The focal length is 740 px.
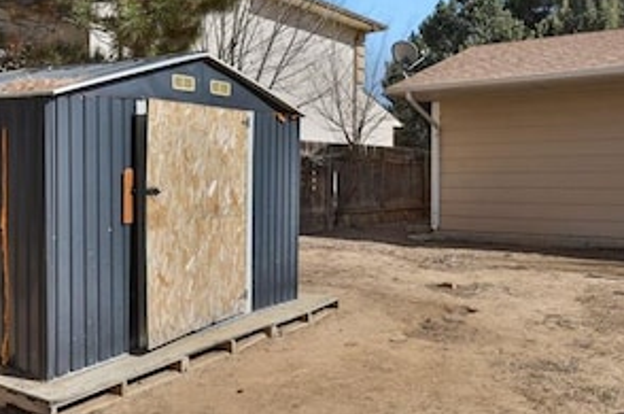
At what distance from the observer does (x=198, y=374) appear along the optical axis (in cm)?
498

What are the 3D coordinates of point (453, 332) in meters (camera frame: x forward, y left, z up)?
(6.32, -1.15, -1.04)

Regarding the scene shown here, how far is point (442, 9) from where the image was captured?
24055 mm

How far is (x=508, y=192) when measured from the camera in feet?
42.0

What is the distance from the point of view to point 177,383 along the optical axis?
479 centimetres

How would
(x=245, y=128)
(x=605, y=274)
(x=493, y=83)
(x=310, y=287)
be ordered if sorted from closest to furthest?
(x=245, y=128) → (x=310, y=287) → (x=605, y=274) → (x=493, y=83)

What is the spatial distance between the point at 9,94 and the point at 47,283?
118cm

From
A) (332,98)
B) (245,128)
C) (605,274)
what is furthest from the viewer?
(332,98)

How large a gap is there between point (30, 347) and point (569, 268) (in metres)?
7.52

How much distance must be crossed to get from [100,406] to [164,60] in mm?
2367

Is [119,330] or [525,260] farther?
[525,260]

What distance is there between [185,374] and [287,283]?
186 cm

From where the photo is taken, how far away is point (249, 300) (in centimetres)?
607

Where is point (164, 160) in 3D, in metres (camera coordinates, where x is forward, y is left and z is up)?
(5.02, 1.03, 0.33)

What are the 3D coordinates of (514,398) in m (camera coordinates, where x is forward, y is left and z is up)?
(4.75, -1.23, -1.18)

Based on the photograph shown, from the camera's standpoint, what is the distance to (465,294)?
7924 mm

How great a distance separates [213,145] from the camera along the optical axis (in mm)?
5500

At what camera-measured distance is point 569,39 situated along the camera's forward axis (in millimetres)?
14467

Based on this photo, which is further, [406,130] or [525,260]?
[406,130]

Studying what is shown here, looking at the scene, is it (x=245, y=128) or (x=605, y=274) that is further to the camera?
(x=605, y=274)

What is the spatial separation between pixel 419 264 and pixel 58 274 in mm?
6407

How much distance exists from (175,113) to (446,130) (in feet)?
29.4

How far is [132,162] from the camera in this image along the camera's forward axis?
485 centimetres
